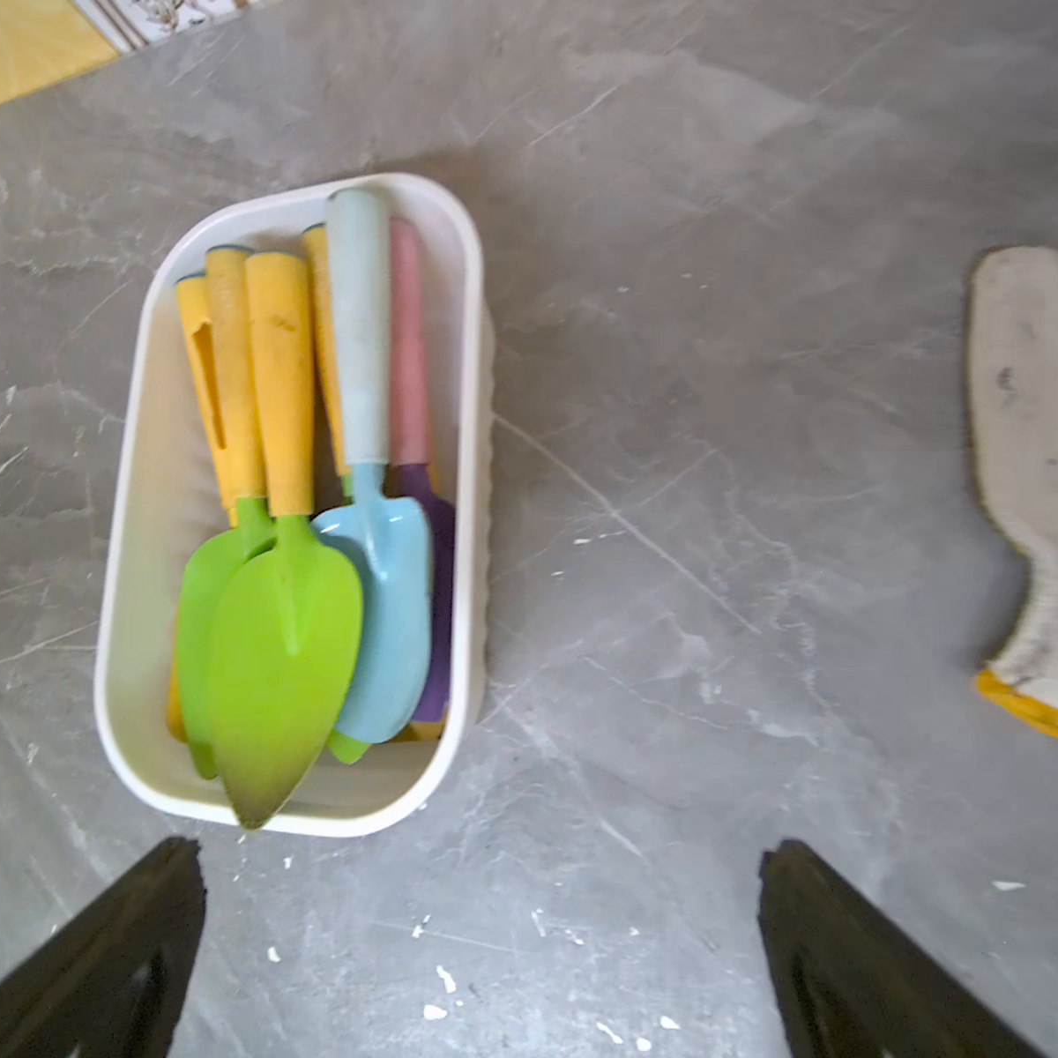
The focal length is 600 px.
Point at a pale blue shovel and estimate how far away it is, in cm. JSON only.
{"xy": [378, 531], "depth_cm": 24.0}
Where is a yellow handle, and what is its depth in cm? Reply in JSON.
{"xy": [279, 280], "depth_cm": 24.3}
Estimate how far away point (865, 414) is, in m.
0.245
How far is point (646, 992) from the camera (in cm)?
23.3
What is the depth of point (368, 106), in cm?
34.4
